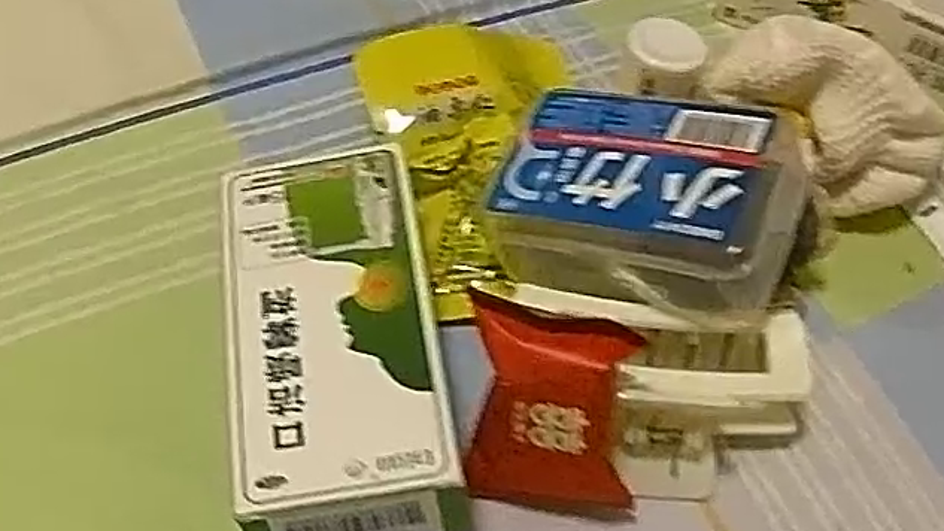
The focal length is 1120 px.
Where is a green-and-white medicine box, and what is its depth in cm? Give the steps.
Location: (342, 366)
Edge pixels: (225, 373), (438, 340)
Span in the image = √((438 − 225)² + (373 − 340)²) = 216 px
Real span ≈ 5.5 cm
Depth = focal length × real span ÷ span in the image = 1120 × 5.5 ÷ 216 = 28.5 cm
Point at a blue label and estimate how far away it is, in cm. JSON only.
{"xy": [647, 197], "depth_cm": 29.0}
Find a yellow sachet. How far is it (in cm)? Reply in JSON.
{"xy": [452, 108], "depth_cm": 35.3}
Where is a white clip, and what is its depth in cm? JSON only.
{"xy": [712, 382], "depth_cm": 29.2}
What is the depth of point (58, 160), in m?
0.363
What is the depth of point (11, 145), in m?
0.366
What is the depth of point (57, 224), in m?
0.348
